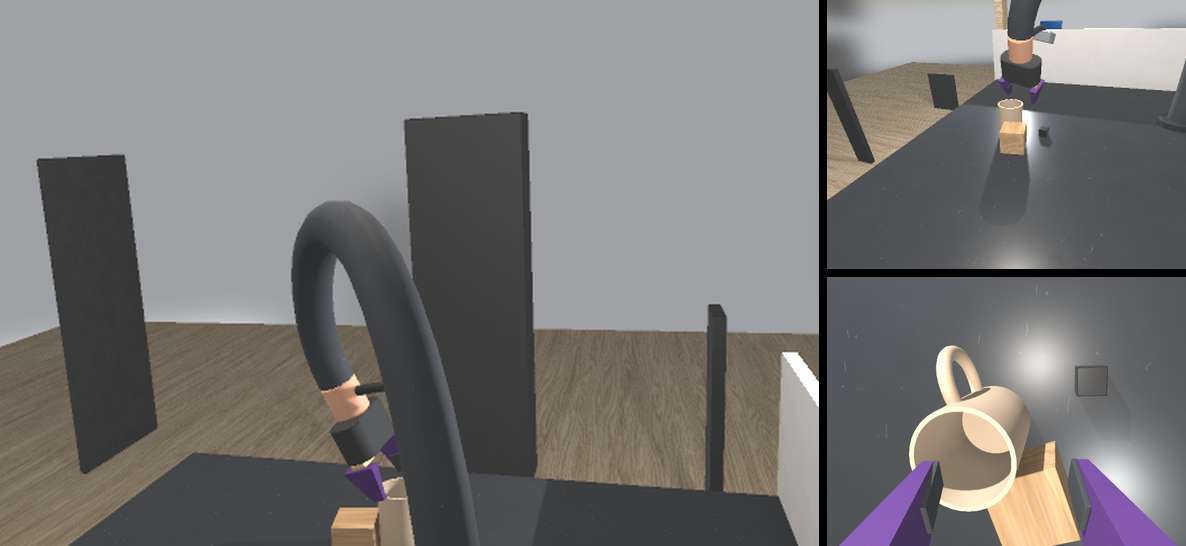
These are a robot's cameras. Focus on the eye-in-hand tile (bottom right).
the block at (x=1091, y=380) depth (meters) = 0.206
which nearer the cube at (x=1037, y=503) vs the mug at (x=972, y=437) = cube
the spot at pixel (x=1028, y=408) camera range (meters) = 0.242
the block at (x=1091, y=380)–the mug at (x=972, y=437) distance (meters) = 0.117
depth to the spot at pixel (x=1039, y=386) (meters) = 0.236
